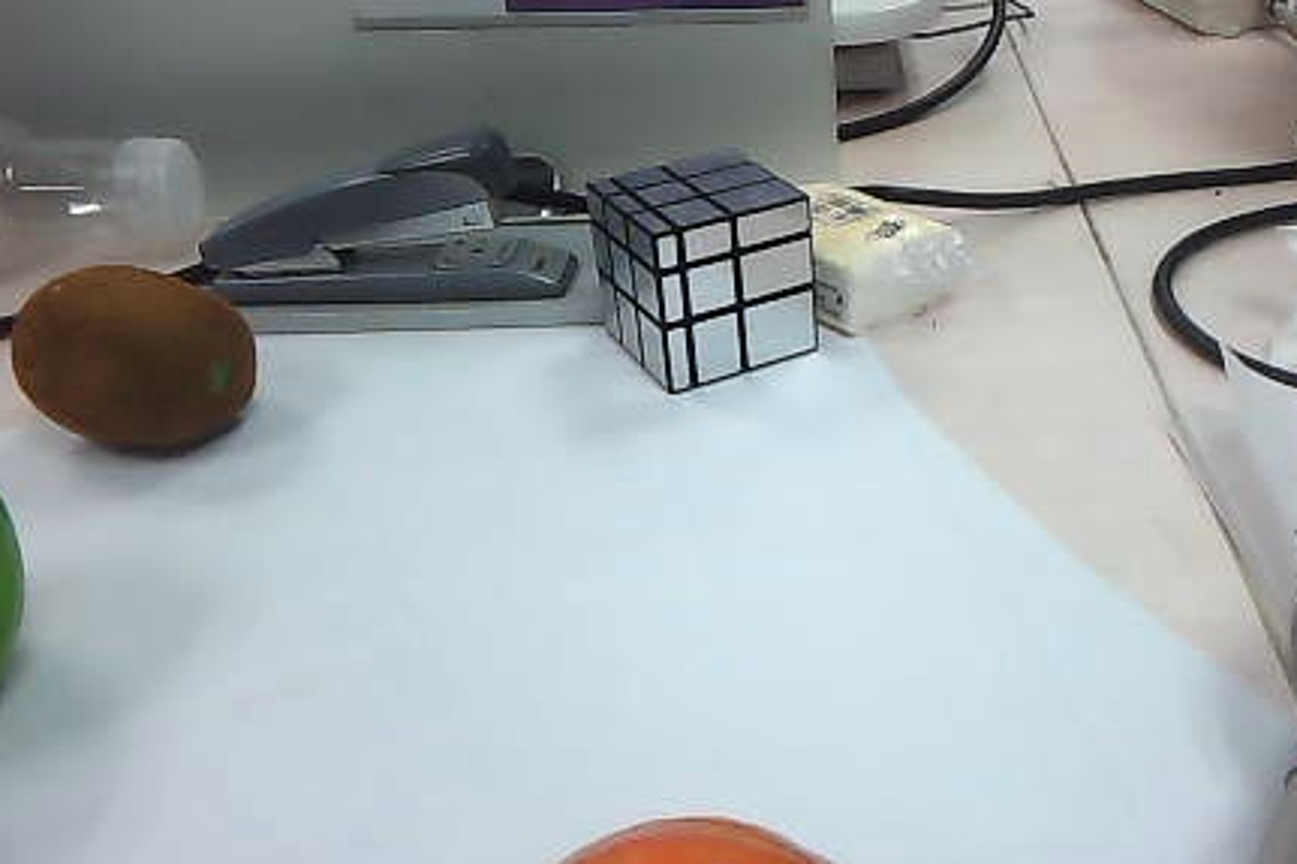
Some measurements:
Rotate the picture 90 degrees clockwise. Does the kiwi end up below or above the grey stapler?
above
Suppose someone pokes the grey stapler so it slides right in the picture; does it go away from the centre or toward the centre of the frame?
toward the centre
To centre the kiwi in the photo, should the camera be panned left or right?
left
